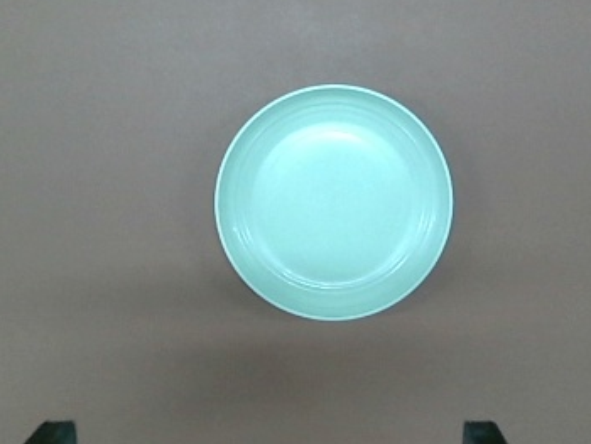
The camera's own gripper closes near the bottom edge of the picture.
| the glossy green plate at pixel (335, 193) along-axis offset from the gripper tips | 40.1 centimetres |
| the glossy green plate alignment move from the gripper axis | right: 2.9 centimetres / up: 2.3 centimetres |
